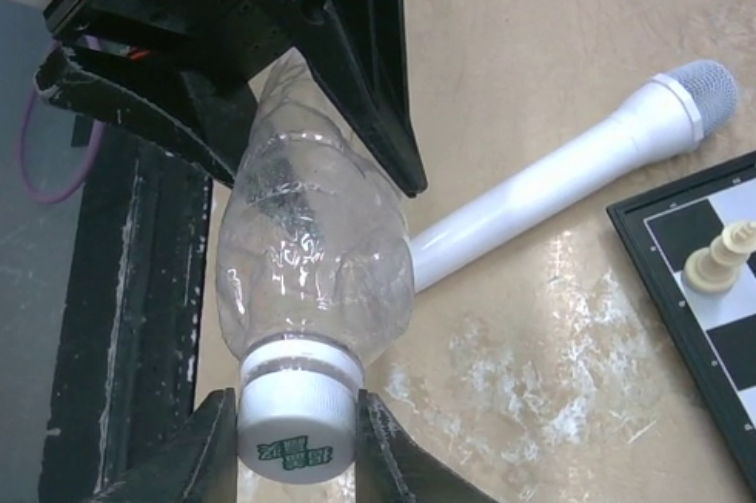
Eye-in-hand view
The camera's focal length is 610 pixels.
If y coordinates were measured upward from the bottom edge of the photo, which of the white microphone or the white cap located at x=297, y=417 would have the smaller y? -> the white cap
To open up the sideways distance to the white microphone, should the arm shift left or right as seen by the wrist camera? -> left
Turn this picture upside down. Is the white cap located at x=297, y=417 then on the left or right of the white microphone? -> right
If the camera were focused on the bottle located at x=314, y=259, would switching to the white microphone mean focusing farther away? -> yes
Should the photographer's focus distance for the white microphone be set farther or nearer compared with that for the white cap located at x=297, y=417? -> farther
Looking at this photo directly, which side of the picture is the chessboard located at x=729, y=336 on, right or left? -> right
